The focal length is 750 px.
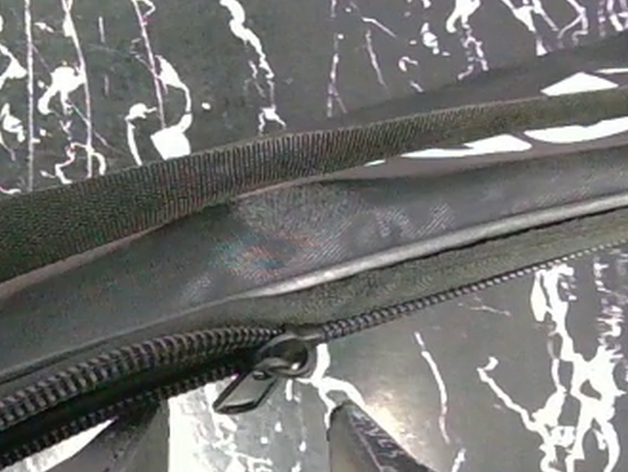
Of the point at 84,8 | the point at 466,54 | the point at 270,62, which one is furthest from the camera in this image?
the point at 466,54

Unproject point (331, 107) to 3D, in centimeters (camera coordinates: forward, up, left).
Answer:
(33.3, 5.5, -0.7)

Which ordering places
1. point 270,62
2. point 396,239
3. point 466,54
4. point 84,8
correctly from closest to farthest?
point 396,239
point 84,8
point 270,62
point 466,54

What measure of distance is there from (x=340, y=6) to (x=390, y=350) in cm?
15.3

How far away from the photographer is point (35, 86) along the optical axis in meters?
0.282

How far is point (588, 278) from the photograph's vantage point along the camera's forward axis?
38.6 centimetres

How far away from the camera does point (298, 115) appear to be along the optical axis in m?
0.326

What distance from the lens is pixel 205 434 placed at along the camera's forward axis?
0.971ft

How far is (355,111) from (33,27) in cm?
13.8

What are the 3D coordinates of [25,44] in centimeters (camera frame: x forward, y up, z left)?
(28.2, 7.2, 10.9)

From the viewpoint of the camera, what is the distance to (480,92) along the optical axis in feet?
1.146

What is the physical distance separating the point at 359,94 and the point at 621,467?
0.233 meters

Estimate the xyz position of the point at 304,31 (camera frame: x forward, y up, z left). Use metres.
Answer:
(0.332, 0.087, 0.005)

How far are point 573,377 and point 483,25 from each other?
0.580 feet

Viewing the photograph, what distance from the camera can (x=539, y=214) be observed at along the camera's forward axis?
0.597 feet

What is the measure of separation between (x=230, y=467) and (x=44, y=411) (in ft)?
0.583

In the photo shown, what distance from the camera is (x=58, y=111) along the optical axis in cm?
28.5

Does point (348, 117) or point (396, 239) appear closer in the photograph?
point (396, 239)

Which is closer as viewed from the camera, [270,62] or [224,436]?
[224,436]

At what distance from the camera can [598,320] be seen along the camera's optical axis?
38.6 cm

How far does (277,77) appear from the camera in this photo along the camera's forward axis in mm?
324

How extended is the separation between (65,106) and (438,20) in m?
0.176

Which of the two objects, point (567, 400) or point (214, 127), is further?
point (567, 400)
